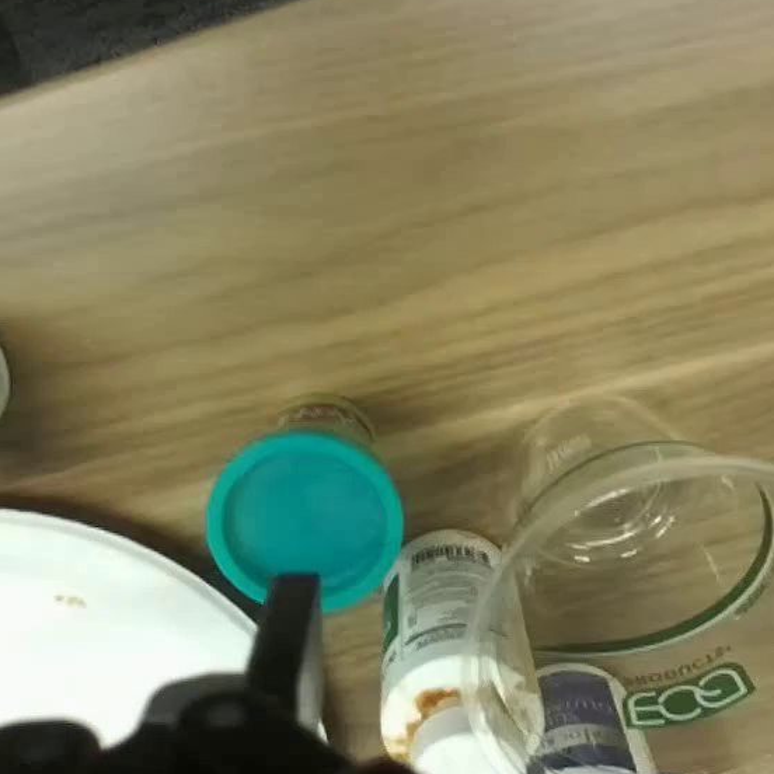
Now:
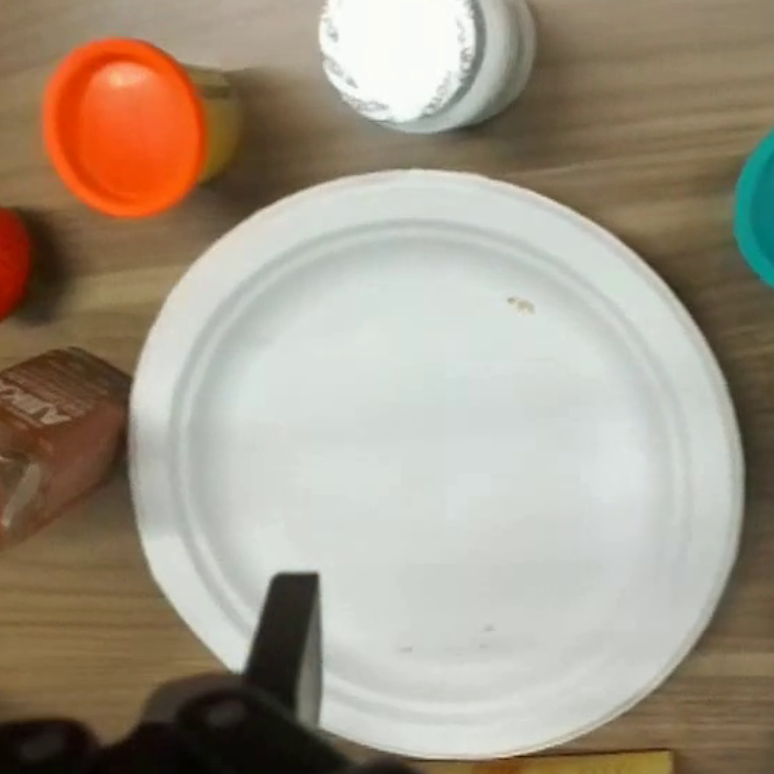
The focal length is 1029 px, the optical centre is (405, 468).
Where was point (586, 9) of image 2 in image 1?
[50, 321]
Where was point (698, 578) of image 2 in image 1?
out of view
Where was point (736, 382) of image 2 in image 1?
hidden
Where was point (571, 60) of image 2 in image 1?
[52, 369]
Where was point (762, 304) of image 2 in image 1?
hidden
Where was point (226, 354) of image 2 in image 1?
out of view
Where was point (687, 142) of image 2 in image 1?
[188, 430]
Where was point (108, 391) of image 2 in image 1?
out of view
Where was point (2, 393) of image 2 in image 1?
out of view
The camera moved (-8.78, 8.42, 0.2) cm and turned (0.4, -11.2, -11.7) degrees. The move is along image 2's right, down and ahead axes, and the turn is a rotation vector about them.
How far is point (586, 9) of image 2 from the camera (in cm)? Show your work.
Same point in image 1: (50, 321)
Lens distortion: small
Corrected for the turn = (50, 321) rotated by (-0.4, 11.2, 11.7) degrees = (297, 288)
Parallax in x = 297 - 586 = -289 px
Pixels from centre = 297 - 405 = -108 px
Depth = (focal length * move right - pixels from centre * move ahead) / parallax = (1029 * (-8.78) - (-108) * 0.2) / (-289) = (-9034.62 - (-21.6)) / (-289) = -9013.02 / (-289) = 31.2 cm
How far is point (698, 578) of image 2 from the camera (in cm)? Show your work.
Same point in image 1: out of view, so can't triangulate
Estimated depth: about 34.7 cm
